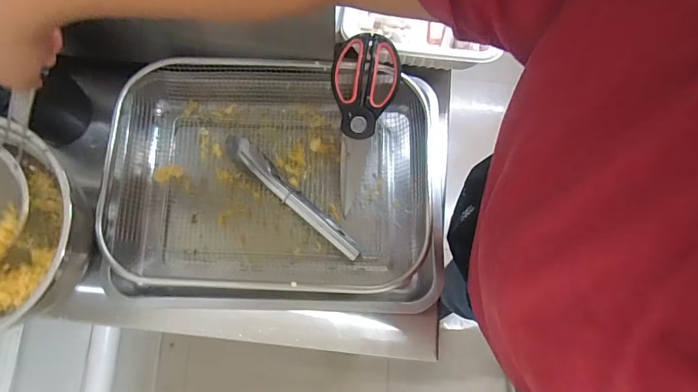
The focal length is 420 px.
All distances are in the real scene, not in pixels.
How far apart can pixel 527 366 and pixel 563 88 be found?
175mm

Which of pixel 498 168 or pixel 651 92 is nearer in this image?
pixel 651 92

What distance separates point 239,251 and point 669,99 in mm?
432

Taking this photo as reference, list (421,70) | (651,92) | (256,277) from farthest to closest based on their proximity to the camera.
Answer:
1. (421,70)
2. (256,277)
3. (651,92)

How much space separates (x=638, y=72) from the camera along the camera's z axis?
0.595 feet

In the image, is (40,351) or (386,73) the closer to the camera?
(386,73)

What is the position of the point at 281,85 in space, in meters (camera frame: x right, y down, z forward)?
(-0.087, -0.139, 0.531)

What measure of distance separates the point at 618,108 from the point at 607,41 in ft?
0.097

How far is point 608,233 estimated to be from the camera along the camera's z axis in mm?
216

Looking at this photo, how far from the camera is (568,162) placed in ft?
0.722

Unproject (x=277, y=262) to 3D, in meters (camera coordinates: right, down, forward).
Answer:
(-0.089, 0.082, 0.502)

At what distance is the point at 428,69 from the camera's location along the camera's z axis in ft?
1.827

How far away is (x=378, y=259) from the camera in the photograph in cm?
51.2

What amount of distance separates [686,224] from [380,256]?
13.69 inches

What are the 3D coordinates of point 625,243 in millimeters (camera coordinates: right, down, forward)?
(135, 24, 211)

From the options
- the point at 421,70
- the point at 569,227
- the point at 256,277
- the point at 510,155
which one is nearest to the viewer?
the point at 569,227

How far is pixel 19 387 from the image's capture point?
71.2 centimetres

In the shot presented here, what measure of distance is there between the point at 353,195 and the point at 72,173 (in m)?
0.436

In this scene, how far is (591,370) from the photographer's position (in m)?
0.243

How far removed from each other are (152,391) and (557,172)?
1.246 metres

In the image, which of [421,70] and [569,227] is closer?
[569,227]

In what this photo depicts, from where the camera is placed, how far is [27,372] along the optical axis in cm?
72.8

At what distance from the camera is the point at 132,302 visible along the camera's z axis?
0.446 meters
